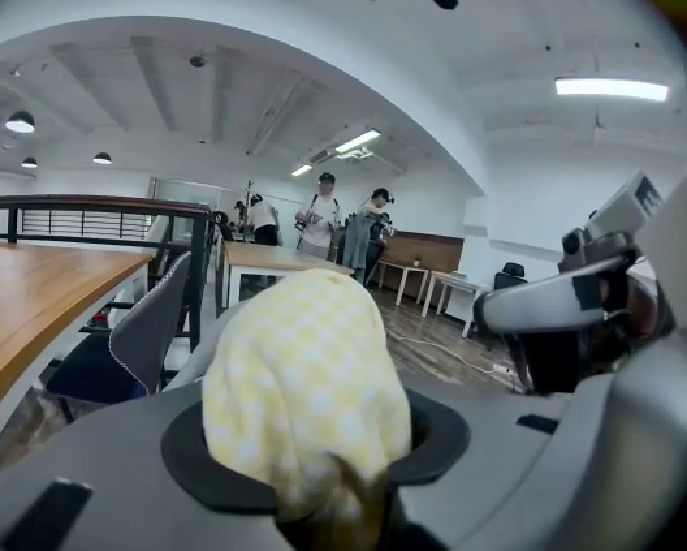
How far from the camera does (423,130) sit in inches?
60.30

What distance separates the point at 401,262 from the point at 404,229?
74.5cm

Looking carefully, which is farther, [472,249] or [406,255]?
[406,255]

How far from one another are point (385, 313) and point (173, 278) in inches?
102.05

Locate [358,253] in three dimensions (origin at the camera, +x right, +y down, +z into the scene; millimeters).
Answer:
(110, -161, 1431)

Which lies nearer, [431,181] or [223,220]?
[223,220]

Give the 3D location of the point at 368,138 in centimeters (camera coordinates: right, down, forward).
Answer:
(48.1, -229.5, 294.7)

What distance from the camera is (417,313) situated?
9.956ft

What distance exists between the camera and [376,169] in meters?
4.513

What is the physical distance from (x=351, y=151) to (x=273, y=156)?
10.354 feet

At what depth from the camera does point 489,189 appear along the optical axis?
8.714 ft

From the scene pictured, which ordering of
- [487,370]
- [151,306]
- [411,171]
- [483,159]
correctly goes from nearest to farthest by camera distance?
1. [151,306]
2. [487,370]
3. [483,159]
4. [411,171]

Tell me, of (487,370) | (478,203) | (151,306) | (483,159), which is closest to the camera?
(151,306)

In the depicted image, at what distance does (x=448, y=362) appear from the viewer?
168.9 cm

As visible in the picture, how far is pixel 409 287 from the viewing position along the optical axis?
3.830 meters

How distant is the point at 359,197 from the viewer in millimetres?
4945

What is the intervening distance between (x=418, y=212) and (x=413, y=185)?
0.620 metres

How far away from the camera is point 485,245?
278.0 centimetres

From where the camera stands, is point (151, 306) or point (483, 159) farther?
point (483, 159)

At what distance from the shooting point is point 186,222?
5.074 m

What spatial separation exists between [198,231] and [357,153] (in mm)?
3576

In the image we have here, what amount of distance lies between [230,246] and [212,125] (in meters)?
4.609

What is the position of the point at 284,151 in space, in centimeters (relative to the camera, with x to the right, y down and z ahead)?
(-161.3, -358.4, 492.7)
